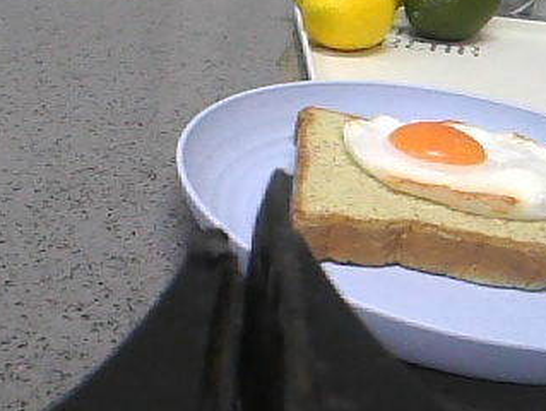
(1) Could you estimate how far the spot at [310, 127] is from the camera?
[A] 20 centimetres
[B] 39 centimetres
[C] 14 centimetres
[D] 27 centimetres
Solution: [B] 39 centimetres
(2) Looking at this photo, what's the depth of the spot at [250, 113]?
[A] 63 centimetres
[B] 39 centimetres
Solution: [B] 39 centimetres
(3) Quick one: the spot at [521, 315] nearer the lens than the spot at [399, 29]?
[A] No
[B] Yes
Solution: [B] Yes
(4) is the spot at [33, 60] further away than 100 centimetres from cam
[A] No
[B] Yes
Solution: [A] No
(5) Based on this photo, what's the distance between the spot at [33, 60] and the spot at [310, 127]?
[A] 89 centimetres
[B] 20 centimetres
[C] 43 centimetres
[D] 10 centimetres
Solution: [B] 20 centimetres
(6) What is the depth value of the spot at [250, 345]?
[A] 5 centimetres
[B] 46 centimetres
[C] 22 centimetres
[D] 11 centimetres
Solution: [D] 11 centimetres
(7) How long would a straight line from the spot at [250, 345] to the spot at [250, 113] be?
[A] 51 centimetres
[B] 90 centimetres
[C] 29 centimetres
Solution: [C] 29 centimetres
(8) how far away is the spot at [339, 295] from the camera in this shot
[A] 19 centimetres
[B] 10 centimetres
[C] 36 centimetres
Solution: [B] 10 centimetres
